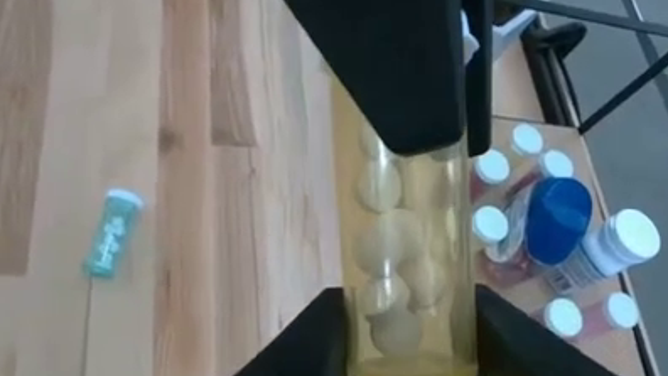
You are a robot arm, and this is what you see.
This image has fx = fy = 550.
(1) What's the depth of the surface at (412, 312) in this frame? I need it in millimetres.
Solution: About 94 mm.
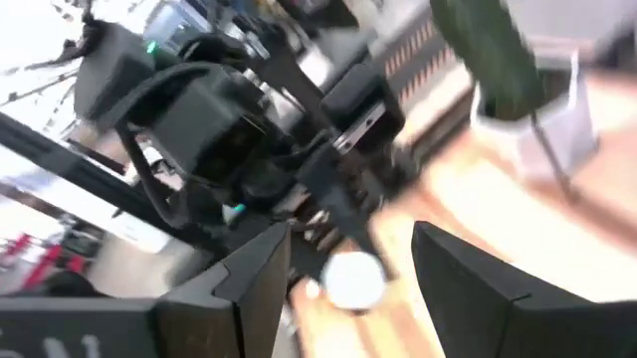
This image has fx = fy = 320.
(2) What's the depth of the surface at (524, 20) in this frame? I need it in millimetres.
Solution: About 690 mm.
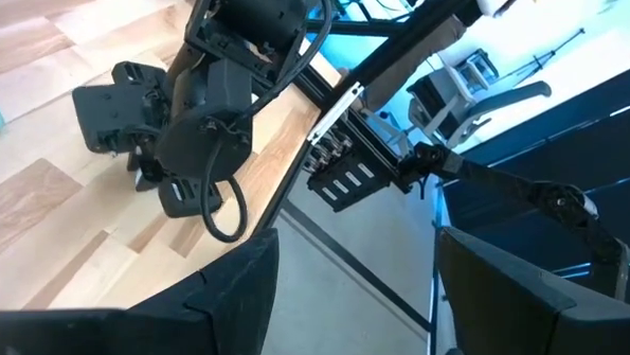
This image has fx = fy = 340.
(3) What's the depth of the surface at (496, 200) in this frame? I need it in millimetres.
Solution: About 2398 mm.
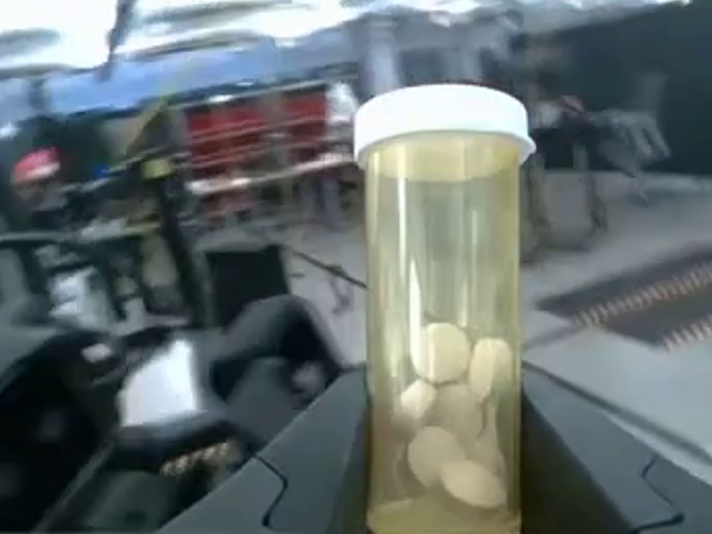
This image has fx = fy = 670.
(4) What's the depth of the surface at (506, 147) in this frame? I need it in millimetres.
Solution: About 95 mm.
